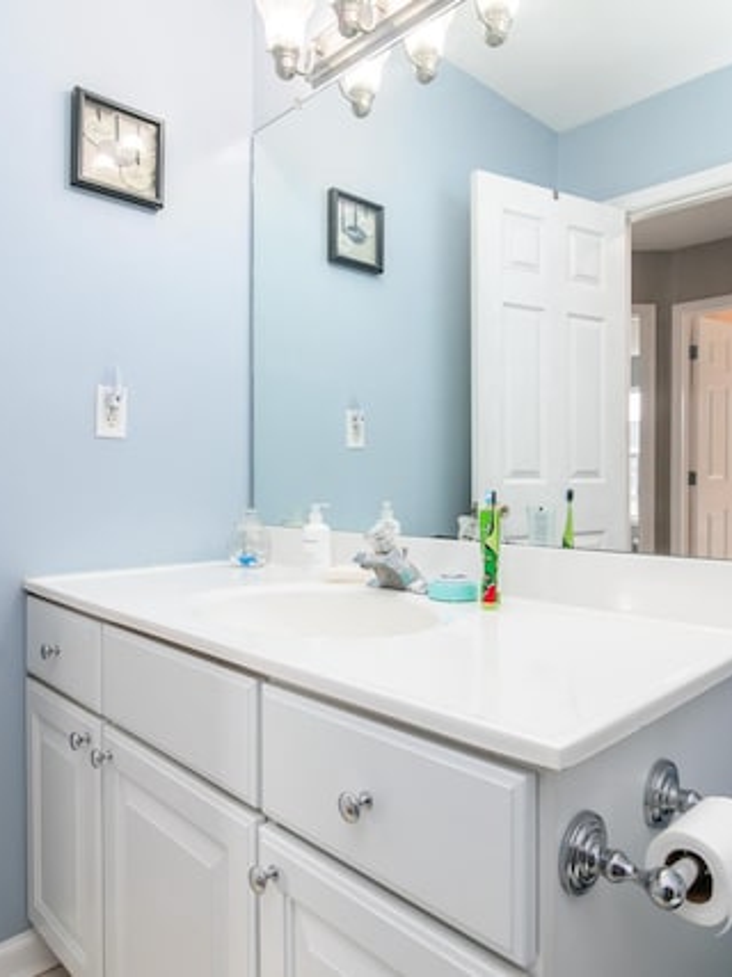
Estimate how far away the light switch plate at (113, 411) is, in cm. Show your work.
Edges: (111, 384), (110, 438)
True span ≈ 12.2 cm
Span in pixels = sqrt((111 - 110)^2 + (438 - 384)^2) = 54 px
Focal length ≈ 700 px
Distance = focal length * true span / span in pixels = 700 * 12.2 / 54 = 158.1 cm
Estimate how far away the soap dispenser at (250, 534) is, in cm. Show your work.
Edges: (253, 508), (248, 568)
True span ≈ 15.1 cm
Span in pixels = sqrt((253 - 248)^2 + (568 - 508)^2) = 60 px
Distance = focal length * true span / span in pixels = 700 * 15.1 / 60 = 176.2 cm
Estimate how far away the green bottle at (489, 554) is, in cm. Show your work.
Edges: (489, 489), (489, 606)
True span ≈ 20.6 cm
Span in pixels = 606 - 489 = 117 px
Distance = focal length * true span / span in pixels = 700 * 20.6 / 117 = 123.2 cm
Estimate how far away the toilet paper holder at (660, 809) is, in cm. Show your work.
Edges: (667, 759), (667, 910)
True span ≈ 13.8 cm
Span in pixels = 910 - 759 = 151 px
Distance = focal length * true span / span in pixels = 700 * 13.8 / 151 = 64.0 cm
